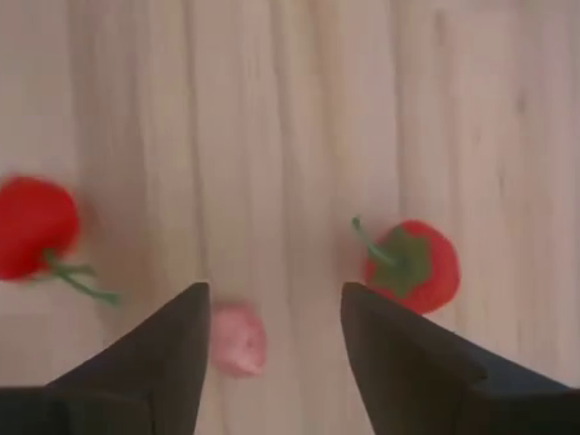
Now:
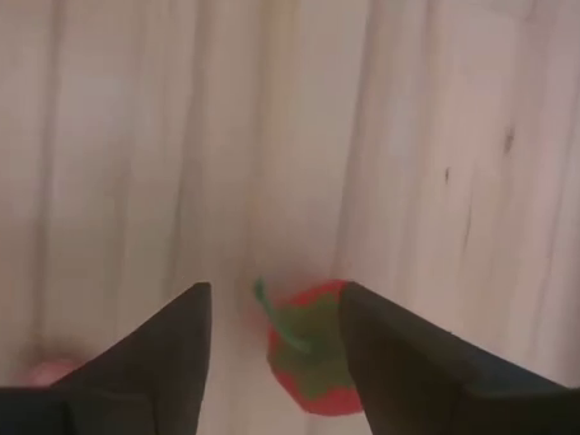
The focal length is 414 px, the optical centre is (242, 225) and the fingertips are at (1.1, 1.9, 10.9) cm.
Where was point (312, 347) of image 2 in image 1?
[399, 266]
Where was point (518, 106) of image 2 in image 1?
[524, 77]
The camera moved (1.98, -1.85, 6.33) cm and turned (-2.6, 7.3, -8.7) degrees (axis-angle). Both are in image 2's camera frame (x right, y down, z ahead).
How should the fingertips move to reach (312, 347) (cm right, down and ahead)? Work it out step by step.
Match in image 1: (399, 266)
Lens distortion: small
Corrected for the turn = (399, 266) rotated by (2.6, -7.3, 8.7) degrees = (335, 264)
Disparity in y = 264 - 347 = -83 px
Pixels from centre = 264 - 225 = 39 px
Depth = (focal length * move down - pixels from centre * move ahead) / disparity = (414 * (-1.85) - 39 * 6.33) / (-83) = (-765.9 - 246.87) / (-83) = -1012.77 / (-83) = 12.2 cm
Right of the camera = (x - centre x) * depth / focal length = (312 - 242) * 12.2 / 414 = 2.1 cm
Down from the camera = (y - centre y) * depth / focal length = (347 - 225) * 12.2 / 414 = 3.6 cm
Offset = (right, down, depth) - fingertips = (2.1, 3.6, 12.2) - (1.1, 1.9, 10.9) = (1.0, 1.7, 1.3) cm
Between the fingers? no
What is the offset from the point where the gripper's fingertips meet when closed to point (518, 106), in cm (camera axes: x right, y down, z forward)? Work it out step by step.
Match in image 1: (524, 77)
Lens distortion: small
Corrected for the turn = (524, 77) rotated by (2.6, -7.3, 8.7) degrees = (475, 106)
Disparity in x = 475 - 518 = -43 px
Pixels from centre = 475 - 242 = 233 px
Depth = (focal length * move right - pixels from centre * move ahead) / disparity = (414 * 1.98 - 233 * 6.33) / (-43) = (819.72 - 1474.89) / (-43) = -655.17 / (-43) = 15.2 cm
Right of the camera = (x - centre x) * depth / focal length = (518 - 242) * 15.2 / 414 = 10.1 cm
Down from the camera = (y - centre y) * depth / focal length = (106 - 225) * 15.2 / 414 = -4.4 cm
Offset = (right, down, depth) - fingertips = (10.1, -4.4, 15.2) - (1.1, 1.9, 10.9) = (9.0, -6.3, 4.3) cm
Between the fingers? no
